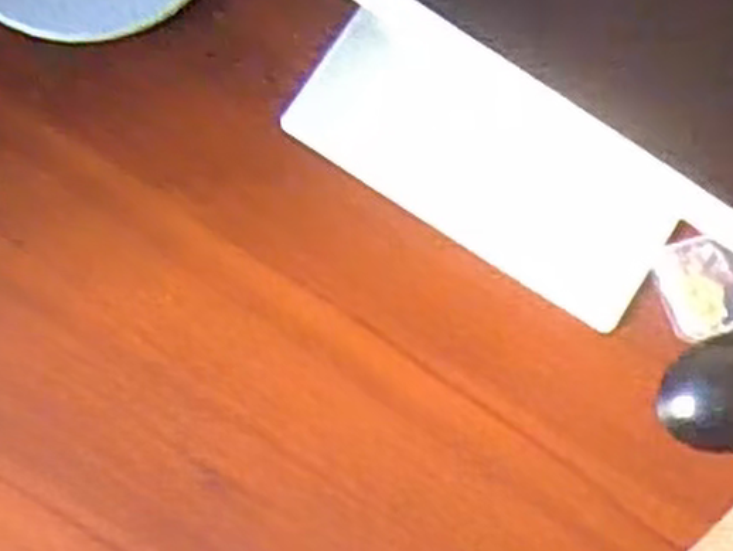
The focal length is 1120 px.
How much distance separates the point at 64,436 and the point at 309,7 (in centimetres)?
28.0

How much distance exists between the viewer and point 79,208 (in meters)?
0.615

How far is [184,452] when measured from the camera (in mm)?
593

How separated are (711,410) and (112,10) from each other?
1.307 feet

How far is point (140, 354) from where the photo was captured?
598mm

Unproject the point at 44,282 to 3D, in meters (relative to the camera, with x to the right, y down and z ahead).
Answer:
(-0.176, 0.004, 0.604)

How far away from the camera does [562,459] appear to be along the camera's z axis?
606 millimetres

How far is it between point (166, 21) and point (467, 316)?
0.240 m

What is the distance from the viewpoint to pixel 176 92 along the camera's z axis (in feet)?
2.094

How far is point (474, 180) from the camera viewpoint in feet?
2.098

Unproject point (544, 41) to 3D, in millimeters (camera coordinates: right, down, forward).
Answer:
(83, -109, 543)

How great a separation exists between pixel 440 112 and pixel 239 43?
0.123 m

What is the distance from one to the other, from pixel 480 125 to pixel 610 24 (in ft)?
0.391

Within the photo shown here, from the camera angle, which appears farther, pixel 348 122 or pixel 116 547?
pixel 348 122

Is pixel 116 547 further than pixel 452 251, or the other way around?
pixel 452 251

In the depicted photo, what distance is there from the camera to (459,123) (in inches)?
25.05

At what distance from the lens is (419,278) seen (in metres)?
0.627

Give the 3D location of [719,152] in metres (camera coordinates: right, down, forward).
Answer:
(0.161, -0.055, 0.531)

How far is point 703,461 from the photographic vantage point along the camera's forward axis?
609mm

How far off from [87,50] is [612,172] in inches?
11.95
